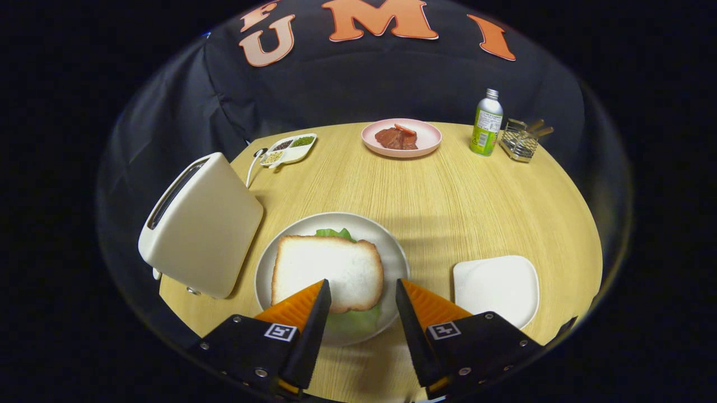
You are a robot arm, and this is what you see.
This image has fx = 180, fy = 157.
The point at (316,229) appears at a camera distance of 27.0 centimetres.
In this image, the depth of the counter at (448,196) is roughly 30.8 centimetres.
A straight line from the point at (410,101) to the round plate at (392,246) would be 63.3 centimetres long.
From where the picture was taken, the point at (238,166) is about 52.1 centimetres away.
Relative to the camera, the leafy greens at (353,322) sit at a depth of 16.9 centimetres.
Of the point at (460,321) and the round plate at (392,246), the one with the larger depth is the round plate at (392,246).
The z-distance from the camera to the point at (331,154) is 46.0 centimetres.
